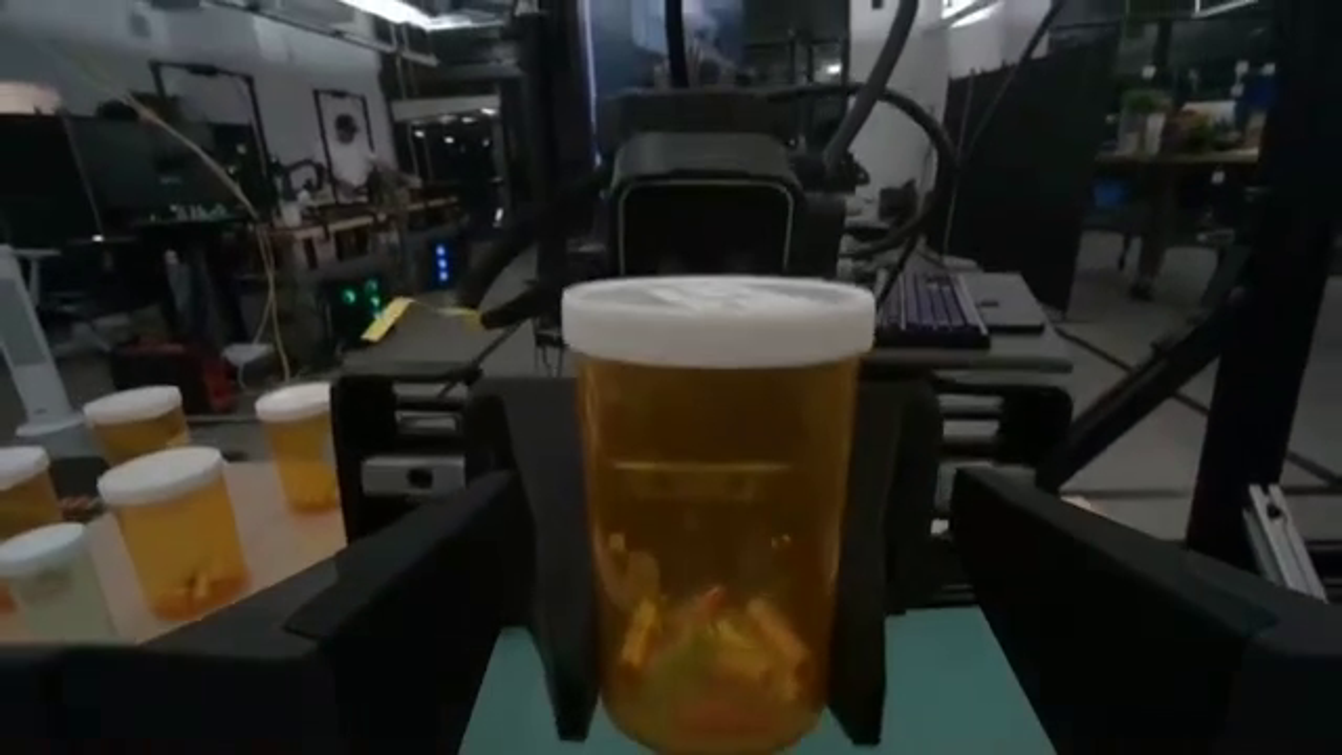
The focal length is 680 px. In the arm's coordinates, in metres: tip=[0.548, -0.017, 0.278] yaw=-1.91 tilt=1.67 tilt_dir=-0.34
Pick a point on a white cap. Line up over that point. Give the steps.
White cap: pixel (716, 324)
Going straight down, the gripper lands at: (739, 502)
Gap right in the image: about -0.003 m
Gap up in the image: about -0.019 m, after correcting for the viewing angle (in raw pixels, the point is above the landing spot)
Image right, in the arm's axes = (cos(yaw), sin(yaw)) = (cos(-1.91), sin(-1.91)) = (-0.333, -0.943)
Image up, in the arm's axes = (-sin(yaw), cos(yaw)) = (0.943, -0.333)
Move = gap right * image right + gap up * image up = -0.003 * (-0.333, -0.943) + (-0.019) * (0.943, -0.333) = (-0.017, 0.009) m
New position = tip + move = (0.548, -0.017) + (-0.017, 0.009) = (0.531, -0.008) m
Distance to move = sqrt((-0.017)^2 + 0.009^2) = 0.019 m
Lined up before moving (within 0.02 m)? 0.019 < 0.02, so yes
